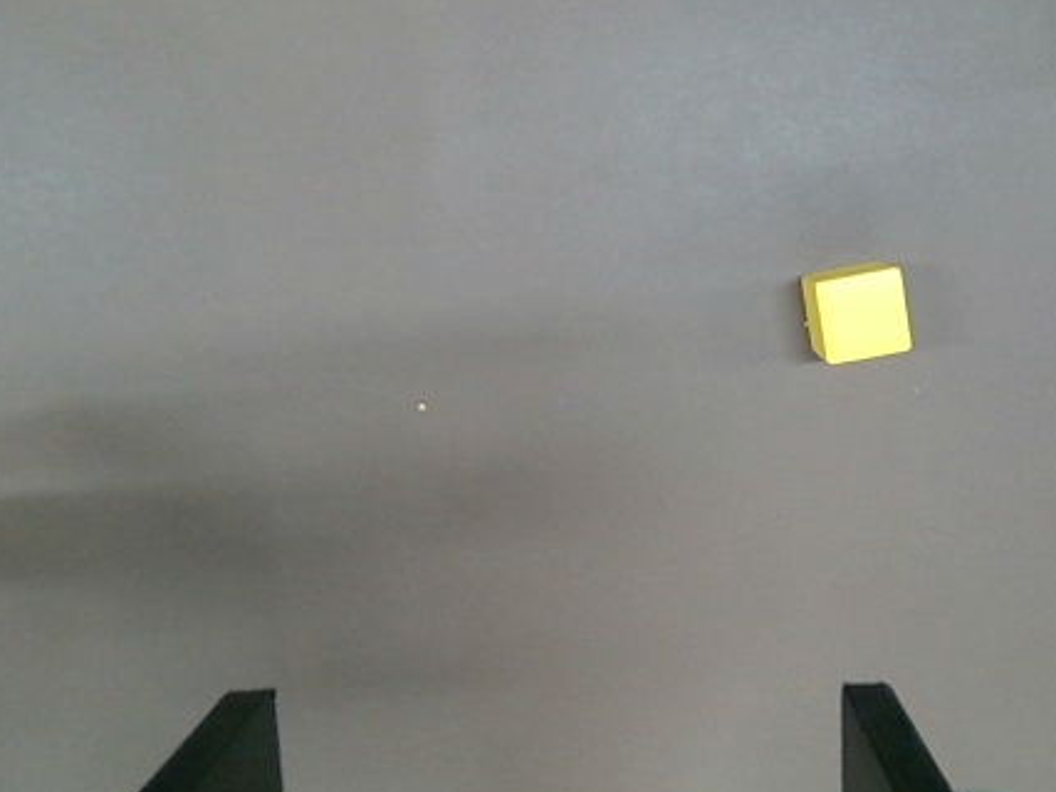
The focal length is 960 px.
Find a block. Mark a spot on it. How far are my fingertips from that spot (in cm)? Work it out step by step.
Where the fingertips would meet: at (561, 704), depth ≈ 16.4 cm
Block: at (854, 313), depth ≈ 54.9 cm
Ahead = object depth - fingertip depth = 54.9 - 16.4 = 38.5 cm
Right of the fingertips ≈ 14.3 cm
Down from the fingertips ≈ -8.4 cm
Straight-line distance = √(ahead² + right² + down²) = √(38.5² + 14.3² + (-8.4)²) = 41.9 cm
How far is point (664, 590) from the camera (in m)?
0.627
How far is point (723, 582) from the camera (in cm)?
62.6
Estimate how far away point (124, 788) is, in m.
0.652
